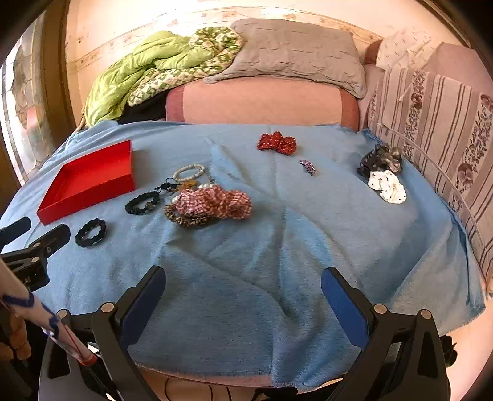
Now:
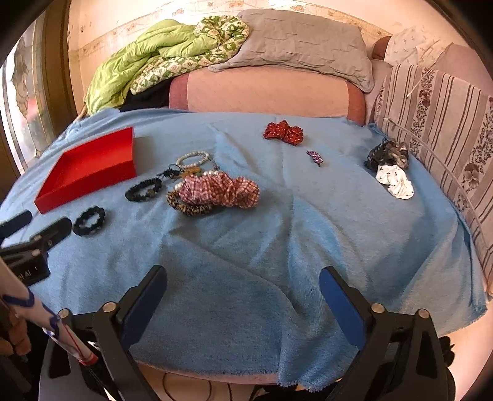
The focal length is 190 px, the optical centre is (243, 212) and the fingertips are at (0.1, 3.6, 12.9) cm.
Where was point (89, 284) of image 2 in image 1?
[93, 292]
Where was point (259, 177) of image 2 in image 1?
[252, 189]
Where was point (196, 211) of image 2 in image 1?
[192, 223]
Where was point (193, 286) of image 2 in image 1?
[190, 294]
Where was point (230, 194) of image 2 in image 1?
[224, 207]
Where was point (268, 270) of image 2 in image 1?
[260, 278]
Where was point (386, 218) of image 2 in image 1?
[378, 223]
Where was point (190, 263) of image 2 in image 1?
[187, 272]
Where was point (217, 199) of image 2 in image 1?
[211, 212]
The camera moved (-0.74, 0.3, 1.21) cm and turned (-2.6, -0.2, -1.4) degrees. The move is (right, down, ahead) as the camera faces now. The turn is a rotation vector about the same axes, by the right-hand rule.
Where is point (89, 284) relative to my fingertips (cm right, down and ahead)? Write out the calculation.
In image 1: (93, 292)
Lens distortion: too large to triangulate
Depth ≈ 14.6 cm
Right of the camera ≈ -16.9 cm
Down from the camera ≈ 7.9 cm
Offset = (right, down, depth) - fingertips = (-16.9, 7.9, 14.6) - (0.1, 3.6, 12.9) = (-17.0, 4.3, 1.7) cm
Between the fingers? no
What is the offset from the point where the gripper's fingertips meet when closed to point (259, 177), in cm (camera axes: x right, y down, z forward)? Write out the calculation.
In image 1: (252, 189)
Lens distortion: small
Corrected for the turn = (252, 189) rotated by (2.6, 0.2, 1.4) degrees = (253, 180)
Parallax in x = 253 - 259 = -6 px, too small to triangulate
Depth ≈ 29.1 cm
Right of the camera ≈ 2.6 cm
Down from the camera ≈ -5.5 cm
Offset = (right, down, depth) - fingertips = (2.6, -5.5, 29.1) - (0.1, 3.6, 12.9) = (2.5, -9.1, 16.2) cm
Between the fingers? no
